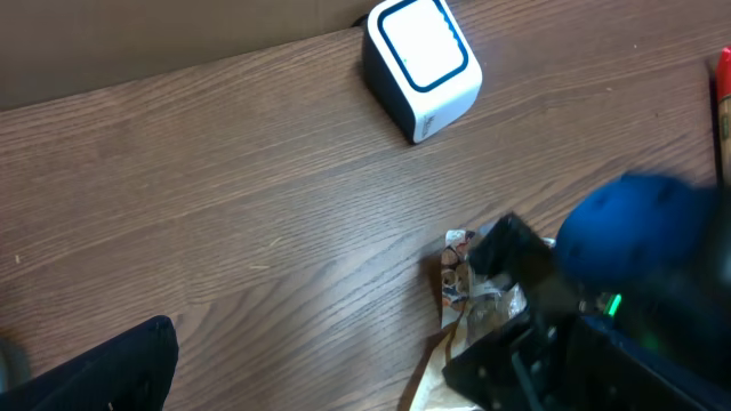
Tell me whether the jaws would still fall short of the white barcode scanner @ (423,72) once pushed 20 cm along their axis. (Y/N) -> Y
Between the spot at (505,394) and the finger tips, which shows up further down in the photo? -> the spot at (505,394)
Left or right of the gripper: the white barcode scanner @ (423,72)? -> right
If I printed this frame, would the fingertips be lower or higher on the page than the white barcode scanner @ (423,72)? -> lower
